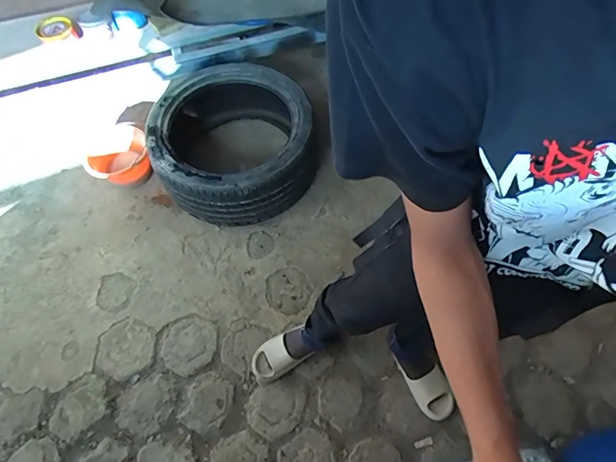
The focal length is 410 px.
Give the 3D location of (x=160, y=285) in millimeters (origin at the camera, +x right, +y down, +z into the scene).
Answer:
(-526, 193, 1465)

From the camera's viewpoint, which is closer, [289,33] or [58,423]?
[58,423]

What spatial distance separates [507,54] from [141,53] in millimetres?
1819

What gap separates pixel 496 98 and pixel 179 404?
1321 millimetres

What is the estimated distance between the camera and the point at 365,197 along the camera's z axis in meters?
1.623

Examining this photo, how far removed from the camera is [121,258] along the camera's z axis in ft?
4.995

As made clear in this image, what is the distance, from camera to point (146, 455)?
1210 millimetres

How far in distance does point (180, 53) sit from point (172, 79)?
0.102 metres

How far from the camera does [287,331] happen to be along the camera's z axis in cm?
135.4

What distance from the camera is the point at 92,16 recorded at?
139.5cm

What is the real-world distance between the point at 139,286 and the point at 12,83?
0.994 meters

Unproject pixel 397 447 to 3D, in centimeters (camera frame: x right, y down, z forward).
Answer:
(26.6, 64.1, 121.8)

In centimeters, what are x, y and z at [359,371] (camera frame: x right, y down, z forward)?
(16.5, 44.5, 130.6)

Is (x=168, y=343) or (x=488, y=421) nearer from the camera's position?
(x=488, y=421)

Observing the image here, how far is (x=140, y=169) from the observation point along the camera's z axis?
61.56 inches

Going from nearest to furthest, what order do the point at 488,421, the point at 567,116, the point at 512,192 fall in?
the point at 567,116 → the point at 512,192 → the point at 488,421

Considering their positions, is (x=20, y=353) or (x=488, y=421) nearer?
(x=488, y=421)

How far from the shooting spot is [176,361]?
4.405ft

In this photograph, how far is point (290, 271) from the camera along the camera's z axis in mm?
1482

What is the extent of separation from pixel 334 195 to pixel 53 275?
3.531 feet

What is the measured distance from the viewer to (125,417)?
126.0 cm

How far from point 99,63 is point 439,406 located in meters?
1.691

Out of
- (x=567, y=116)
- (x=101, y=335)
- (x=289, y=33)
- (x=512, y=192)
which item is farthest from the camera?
(x=289, y=33)
